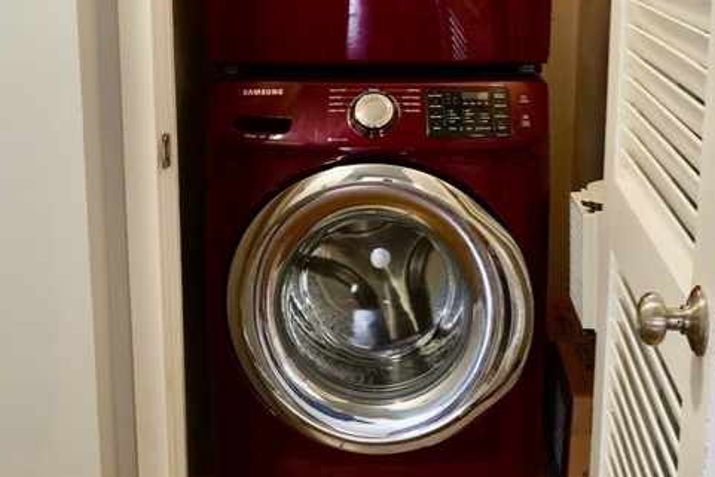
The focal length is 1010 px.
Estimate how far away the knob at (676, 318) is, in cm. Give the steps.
Endpoints: (635, 321), (708, 321)
True size ≈ 7.2 cm
Size in the image = 708 − 635 = 73 px
Distance from the camera = focal length × true size ÷ size in the image = 1010 × 7.2 ÷ 73 = 99.6 cm
